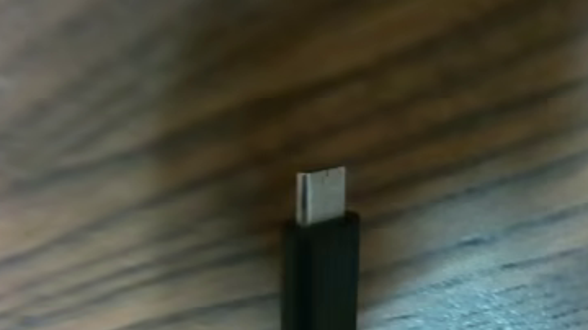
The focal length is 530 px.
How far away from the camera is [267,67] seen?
0.088m

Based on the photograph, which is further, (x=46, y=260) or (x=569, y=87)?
(x=46, y=260)

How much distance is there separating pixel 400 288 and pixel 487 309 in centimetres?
1.7

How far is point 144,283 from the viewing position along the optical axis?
10.8cm

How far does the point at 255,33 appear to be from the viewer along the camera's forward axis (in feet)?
0.285

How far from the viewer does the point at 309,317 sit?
3.51 inches

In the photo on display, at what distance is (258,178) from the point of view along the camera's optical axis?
0.096 m

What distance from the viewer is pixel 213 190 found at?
0.098 metres

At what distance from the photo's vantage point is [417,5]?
3.20 inches

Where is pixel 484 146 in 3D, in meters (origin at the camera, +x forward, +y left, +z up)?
(0.087, -0.032, 0.003)

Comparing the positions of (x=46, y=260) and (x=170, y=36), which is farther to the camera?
(x=46, y=260)

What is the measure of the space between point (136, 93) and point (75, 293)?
0.046m

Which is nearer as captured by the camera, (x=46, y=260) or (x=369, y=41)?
(x=369, y=41)

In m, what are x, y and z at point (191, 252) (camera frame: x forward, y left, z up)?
(0.103, 0.019, -0.017)

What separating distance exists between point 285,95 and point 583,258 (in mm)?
61

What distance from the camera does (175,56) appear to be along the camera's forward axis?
90 millimetres

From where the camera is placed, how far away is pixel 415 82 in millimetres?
85

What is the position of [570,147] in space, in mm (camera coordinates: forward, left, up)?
(85, -46, 3)

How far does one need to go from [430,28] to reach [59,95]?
0.064 meters

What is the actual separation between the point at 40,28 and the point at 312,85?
0.047 meters
